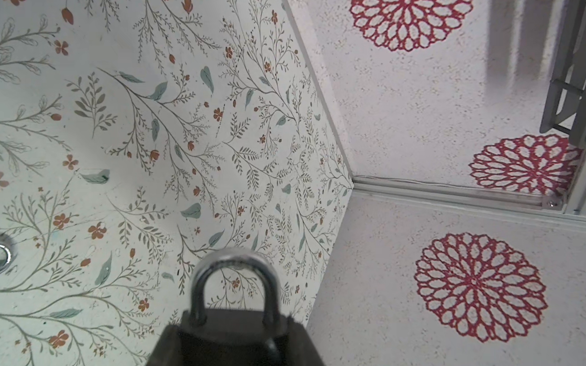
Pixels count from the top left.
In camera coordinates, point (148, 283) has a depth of 32.4 cm.
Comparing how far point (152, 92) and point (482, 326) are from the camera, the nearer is point (152, 92).
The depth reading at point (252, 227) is 48.3 cm.
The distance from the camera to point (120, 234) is 28.7 cm.
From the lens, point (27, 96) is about 20.3 cm away.
